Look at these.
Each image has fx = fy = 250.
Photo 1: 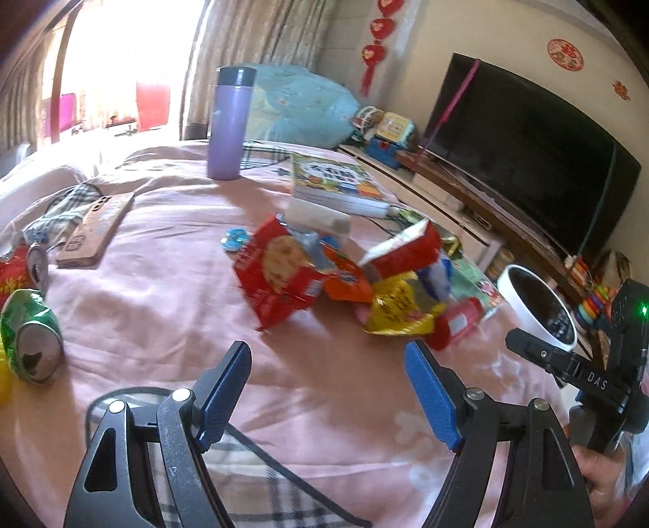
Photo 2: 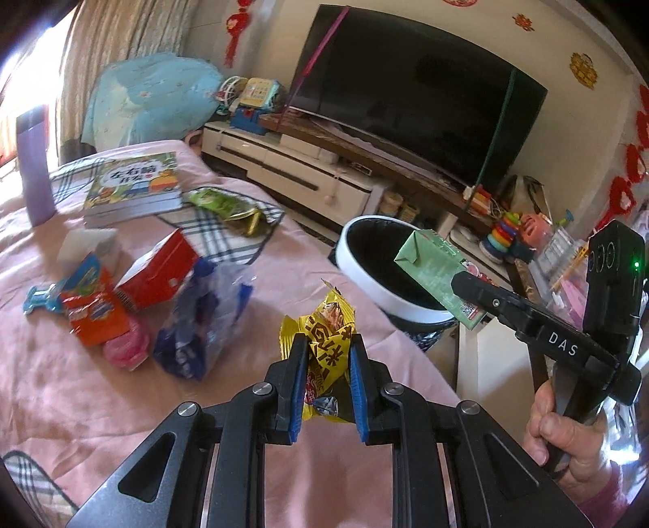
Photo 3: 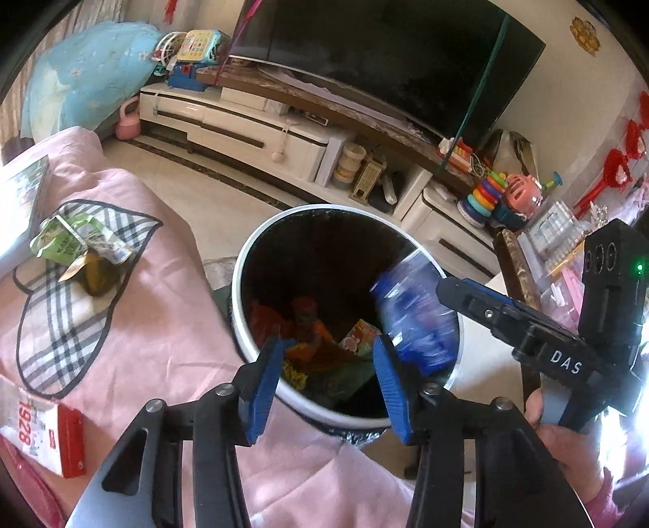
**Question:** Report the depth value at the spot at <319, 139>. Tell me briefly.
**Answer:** Estimated at 742 mm.

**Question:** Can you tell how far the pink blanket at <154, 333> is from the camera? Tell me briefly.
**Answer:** Somewhere near 120 mm.

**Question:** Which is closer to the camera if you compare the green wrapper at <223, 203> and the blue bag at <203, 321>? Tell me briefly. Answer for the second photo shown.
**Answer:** Going with the blue bag.

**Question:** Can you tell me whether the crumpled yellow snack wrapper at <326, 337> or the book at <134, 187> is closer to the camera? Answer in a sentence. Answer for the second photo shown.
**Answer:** The crumpled yellow snack wrapper is closer.

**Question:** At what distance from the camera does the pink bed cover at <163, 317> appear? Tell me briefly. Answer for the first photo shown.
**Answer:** 188 mm.

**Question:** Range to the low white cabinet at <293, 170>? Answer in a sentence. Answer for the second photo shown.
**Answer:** The camera is 1098 mm from the low white cabinet at <293, 170>.

